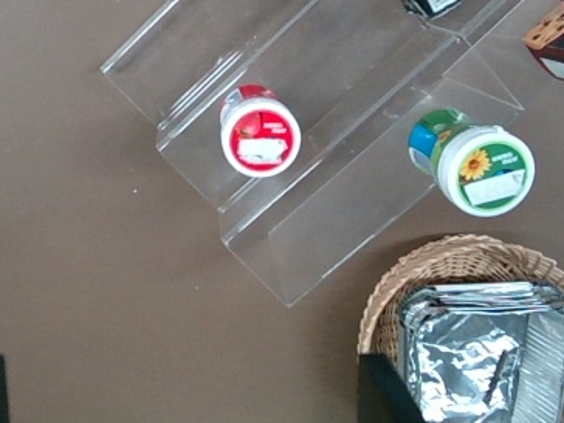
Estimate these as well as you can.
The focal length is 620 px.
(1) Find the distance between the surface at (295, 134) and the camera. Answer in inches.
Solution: 15.5
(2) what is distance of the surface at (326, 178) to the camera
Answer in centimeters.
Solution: 58.2
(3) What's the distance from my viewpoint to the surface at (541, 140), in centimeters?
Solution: 61.8
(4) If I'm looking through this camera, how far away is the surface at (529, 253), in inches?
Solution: 24.4
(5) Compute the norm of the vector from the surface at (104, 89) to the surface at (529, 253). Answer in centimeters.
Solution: 43.0
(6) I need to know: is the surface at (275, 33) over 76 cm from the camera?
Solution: no
